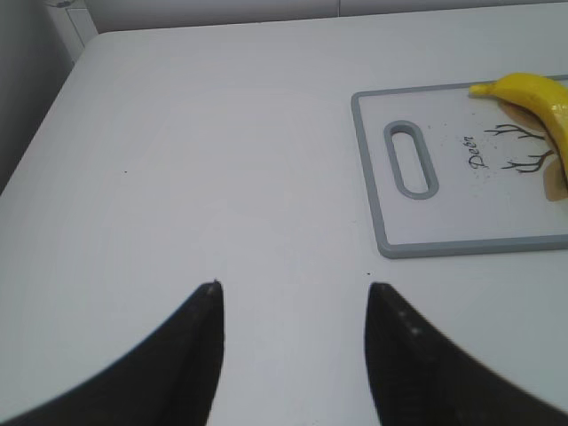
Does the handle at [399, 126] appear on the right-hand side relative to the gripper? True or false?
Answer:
True.
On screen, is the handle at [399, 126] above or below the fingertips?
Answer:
The handle at [399, 126] appears above the fingertips in the image.
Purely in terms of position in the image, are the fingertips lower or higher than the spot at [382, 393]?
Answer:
In the image, the fingertips appear higher than the spot at [382, 393].
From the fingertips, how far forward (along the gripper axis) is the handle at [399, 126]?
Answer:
Close to 379mm.
